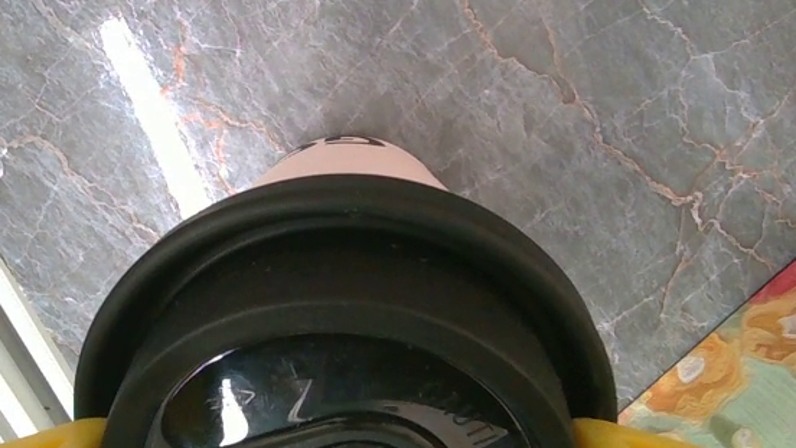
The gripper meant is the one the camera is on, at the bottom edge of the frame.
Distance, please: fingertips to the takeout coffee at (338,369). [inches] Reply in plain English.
From the end effector fingertips to the takeout coffee at (338,369) it is 1.0 in.
